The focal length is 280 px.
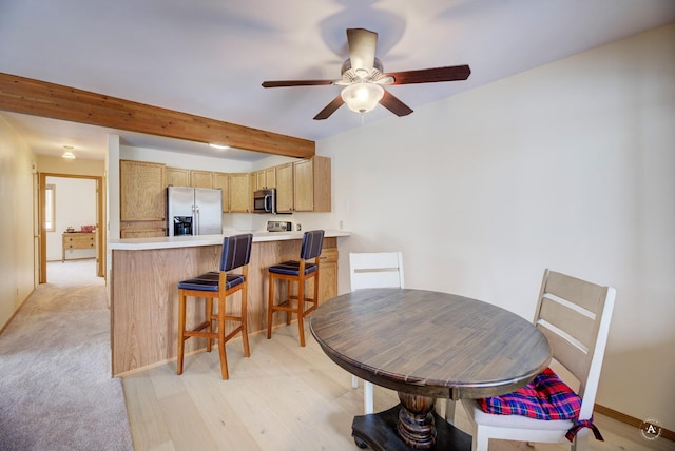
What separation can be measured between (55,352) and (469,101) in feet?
14.2

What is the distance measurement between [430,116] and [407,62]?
0.85 m

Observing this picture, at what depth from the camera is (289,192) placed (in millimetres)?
4203

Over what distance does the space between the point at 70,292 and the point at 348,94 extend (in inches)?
216

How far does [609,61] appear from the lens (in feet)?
5.83

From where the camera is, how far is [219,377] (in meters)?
2.14

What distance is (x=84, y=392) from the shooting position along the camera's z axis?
6.41ft

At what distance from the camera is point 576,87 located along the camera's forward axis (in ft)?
6.23

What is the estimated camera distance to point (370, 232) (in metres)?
3.35

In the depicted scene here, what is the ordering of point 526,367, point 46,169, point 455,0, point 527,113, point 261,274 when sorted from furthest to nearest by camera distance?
point 46,169, point 261,274, point 527,113, point 455,0, point 526,367

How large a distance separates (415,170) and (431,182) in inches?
9.5

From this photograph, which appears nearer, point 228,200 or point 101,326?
point 101,326

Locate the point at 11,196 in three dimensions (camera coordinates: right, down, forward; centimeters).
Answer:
(-382, -34, 327)

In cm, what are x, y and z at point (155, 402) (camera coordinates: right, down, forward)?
(-122, 118, 187)

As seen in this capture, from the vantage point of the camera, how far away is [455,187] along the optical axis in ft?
8.34

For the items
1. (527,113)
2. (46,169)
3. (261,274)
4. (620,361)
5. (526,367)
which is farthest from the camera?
(46,169)

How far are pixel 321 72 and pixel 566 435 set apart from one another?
2.41 m

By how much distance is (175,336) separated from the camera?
244cm

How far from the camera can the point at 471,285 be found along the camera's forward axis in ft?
7.96

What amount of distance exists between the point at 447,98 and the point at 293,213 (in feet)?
9.45

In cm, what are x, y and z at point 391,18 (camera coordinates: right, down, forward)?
(30, -113, 152)

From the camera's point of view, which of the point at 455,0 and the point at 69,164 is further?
the point at 69,164

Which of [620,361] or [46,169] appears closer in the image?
[620,361]
